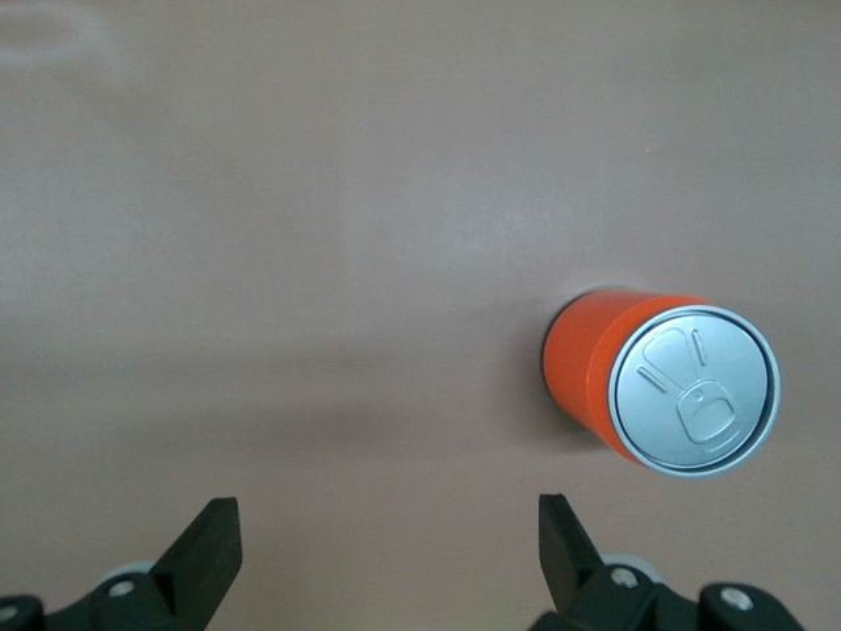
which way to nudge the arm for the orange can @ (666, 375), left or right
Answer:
right
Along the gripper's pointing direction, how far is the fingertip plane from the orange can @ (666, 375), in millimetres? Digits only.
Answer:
302
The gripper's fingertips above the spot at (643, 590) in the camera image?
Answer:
yes
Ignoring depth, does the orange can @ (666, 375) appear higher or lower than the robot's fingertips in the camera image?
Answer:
higher
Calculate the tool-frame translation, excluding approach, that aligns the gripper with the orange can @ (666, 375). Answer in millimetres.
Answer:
right: 239, then down: 29
